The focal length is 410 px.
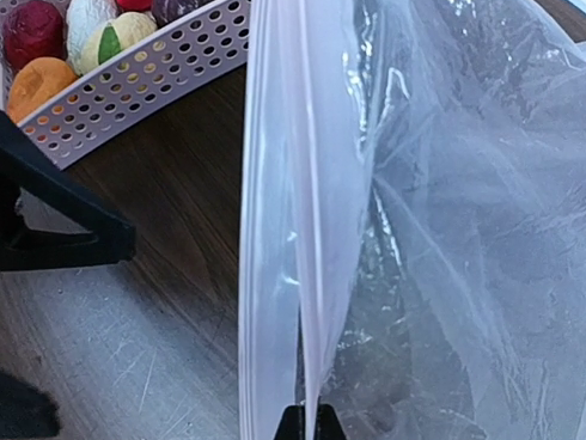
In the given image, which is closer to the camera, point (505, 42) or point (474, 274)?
point (474, 274)

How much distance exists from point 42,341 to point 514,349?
14.14 inches

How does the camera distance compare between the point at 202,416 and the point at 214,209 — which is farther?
the point at 214,209

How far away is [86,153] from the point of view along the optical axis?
32.5 cm

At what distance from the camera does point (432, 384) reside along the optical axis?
236mm

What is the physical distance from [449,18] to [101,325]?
38.3 centimetres

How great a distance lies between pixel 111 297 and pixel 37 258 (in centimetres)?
15.5

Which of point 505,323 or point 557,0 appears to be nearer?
point 505,323

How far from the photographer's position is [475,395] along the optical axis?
0.752ft

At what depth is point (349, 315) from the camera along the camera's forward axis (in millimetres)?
256

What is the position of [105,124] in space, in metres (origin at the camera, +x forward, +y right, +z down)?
(0.303, -0.154, -0.077)

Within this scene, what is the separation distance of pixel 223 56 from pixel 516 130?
23.5cm

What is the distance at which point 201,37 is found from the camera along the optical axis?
10.61 inches

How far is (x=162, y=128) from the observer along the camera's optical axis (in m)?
0.318

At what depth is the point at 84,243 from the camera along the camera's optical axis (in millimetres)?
135

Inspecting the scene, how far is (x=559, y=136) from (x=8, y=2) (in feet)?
1.770

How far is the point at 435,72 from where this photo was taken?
29.5 cm

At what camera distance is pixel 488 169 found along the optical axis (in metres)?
0.268

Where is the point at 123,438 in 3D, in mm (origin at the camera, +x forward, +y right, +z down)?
(254, -126, 162)

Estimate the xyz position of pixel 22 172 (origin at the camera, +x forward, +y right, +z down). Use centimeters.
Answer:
(12.1, -9.6, -1.6)

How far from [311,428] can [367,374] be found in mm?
176
